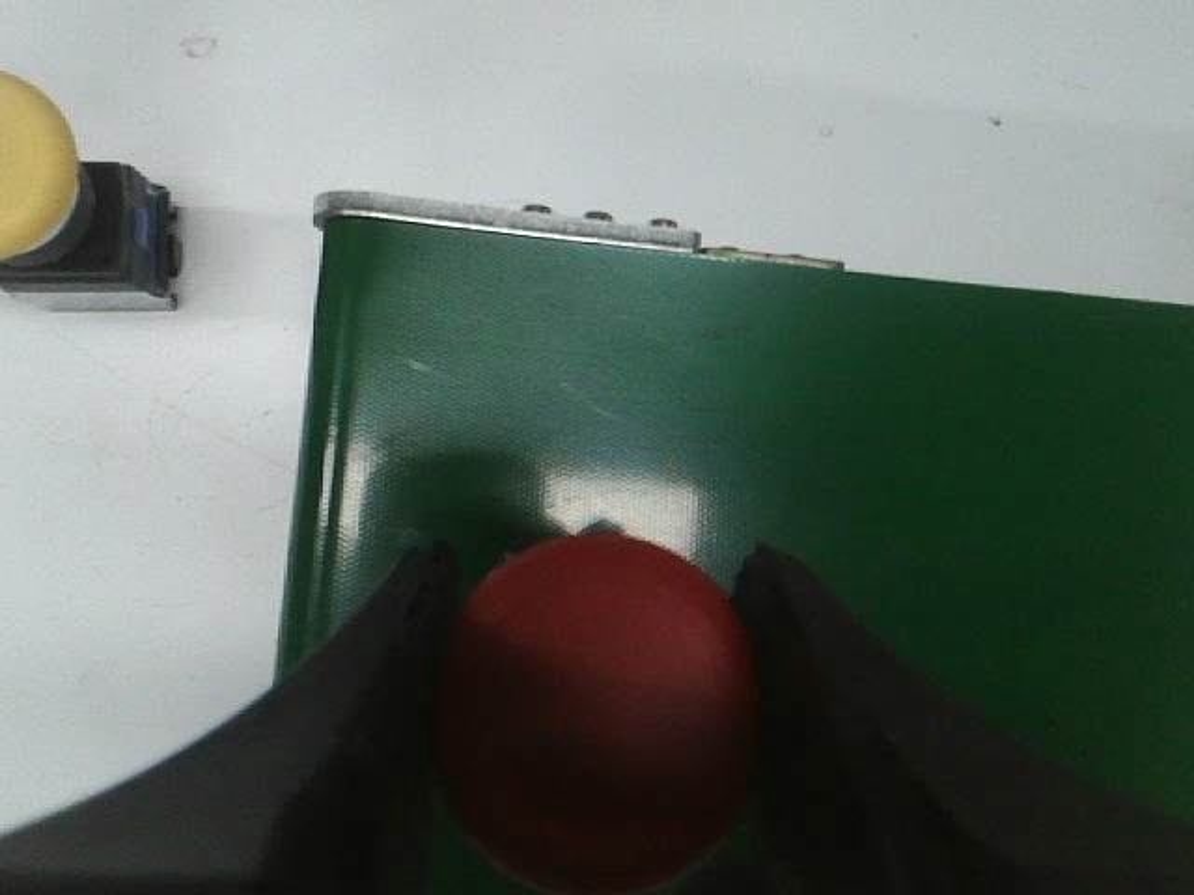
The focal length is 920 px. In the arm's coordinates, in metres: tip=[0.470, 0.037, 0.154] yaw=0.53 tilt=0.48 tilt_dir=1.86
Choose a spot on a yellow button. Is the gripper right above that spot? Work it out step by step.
Yellow button: pixel (40, 157)
Where the gripper would land: (595, 671)
Error right in the picture ≈ -0.100 m
Error up in the picture ≈ 0.084 m
Picture right, in the arm's axes = (cos(yaw), sin(yaw)) = (cos(0.53), sin(0.53)) = (0.863, 0.506)
Picture up, in the arm's axes = (-sin(yaw), cos(yaw)) = (-0.506, 0.863)
Move = error right × picture right + error up × picture up = -0.100 × (0.863, 0.506) + 0.084 × (-0.506, 0.863) = (-0.129, 0.022) m
New position = tip + move = (0.470, 0.037) + (-0.129, 0.022) = (0.341, 0.059) m
Distance to move = √((-0.129)² + 0.022²) = 0.131 m
Lined up (within 0.02 m)? 0.131 ≥ 0.02, so no
